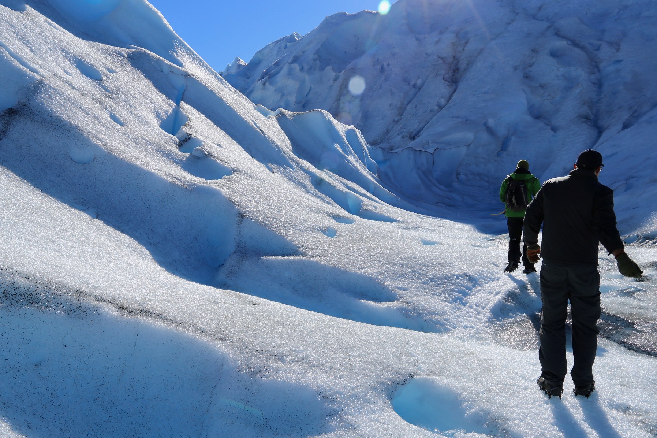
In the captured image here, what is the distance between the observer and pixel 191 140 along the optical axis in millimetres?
6579

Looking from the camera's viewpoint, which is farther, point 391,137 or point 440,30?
point 440,30

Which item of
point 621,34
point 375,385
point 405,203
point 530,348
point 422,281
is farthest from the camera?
point 621,34

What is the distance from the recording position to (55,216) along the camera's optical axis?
154 inches

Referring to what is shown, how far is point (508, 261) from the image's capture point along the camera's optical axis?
6137mm

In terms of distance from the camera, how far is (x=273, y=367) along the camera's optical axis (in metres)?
2.64

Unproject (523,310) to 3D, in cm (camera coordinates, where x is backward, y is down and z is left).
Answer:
(-483, 108, -232)

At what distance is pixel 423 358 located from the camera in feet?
10.4

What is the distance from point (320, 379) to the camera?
2628 millimetres

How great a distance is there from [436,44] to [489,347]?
80.0 feet

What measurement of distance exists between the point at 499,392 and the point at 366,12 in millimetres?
33715

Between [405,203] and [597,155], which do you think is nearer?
[597,155]

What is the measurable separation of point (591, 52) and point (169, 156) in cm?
2037

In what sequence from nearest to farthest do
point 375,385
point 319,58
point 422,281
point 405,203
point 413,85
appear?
point 375,385, point 422,281, point 405,203, point 413,85, point 319,58

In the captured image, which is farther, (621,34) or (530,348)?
(621,34)

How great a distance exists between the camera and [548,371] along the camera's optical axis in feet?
9.30

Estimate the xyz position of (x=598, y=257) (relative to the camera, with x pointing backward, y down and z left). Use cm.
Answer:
(-707, 66, -470)

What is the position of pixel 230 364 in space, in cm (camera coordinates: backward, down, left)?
(-258, 94, 64)

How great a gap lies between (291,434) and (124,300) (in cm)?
146

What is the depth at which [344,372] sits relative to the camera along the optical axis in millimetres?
2746

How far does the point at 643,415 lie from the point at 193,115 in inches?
297

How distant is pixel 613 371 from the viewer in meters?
3.22

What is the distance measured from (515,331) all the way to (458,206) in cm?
1107
